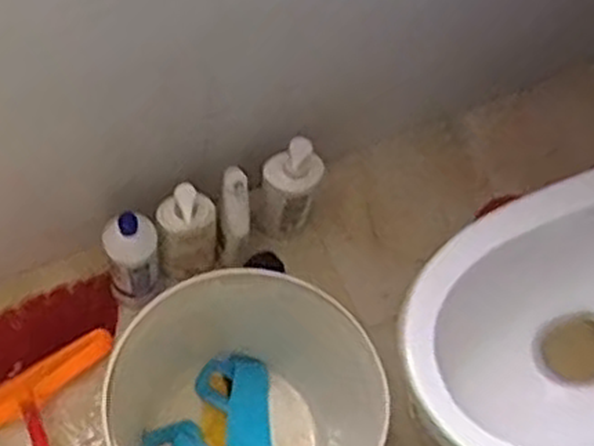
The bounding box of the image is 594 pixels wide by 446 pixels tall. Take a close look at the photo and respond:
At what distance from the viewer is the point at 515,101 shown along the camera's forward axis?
1.37 meters

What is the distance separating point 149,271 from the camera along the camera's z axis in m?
1.16

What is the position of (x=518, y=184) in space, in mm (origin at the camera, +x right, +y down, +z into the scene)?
(362, -60, 1451)

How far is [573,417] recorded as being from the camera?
45.78 inches

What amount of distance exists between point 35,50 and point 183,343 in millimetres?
476

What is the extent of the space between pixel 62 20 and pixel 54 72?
7.6 cm

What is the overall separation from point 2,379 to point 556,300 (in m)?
0.79

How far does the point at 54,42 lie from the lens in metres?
1.05

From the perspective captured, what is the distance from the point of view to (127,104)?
1.13 metres

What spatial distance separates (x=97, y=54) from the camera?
1072mm

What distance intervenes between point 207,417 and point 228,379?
2.65 inches

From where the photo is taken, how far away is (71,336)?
4.036ft

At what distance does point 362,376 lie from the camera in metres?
0.98

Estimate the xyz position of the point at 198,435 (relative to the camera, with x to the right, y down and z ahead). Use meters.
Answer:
(-0.149, 0.320, 1.192)

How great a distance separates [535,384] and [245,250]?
444 millimetres

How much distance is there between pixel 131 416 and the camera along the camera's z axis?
3.837 feet

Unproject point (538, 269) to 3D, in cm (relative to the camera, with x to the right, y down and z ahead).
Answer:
(30.5, 6.4, 111.2)

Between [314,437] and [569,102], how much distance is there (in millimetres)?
657
